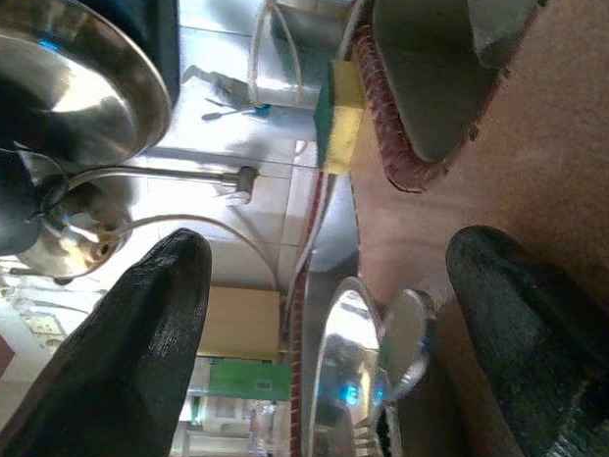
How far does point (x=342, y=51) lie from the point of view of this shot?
approximately 15.2 inches
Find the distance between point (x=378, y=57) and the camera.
approximately 13.0 inches
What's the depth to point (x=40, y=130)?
approximately 19.8 inches
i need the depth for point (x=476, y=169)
approximately 4.8 inches
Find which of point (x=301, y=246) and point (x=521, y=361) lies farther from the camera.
point (x=301, y=246)
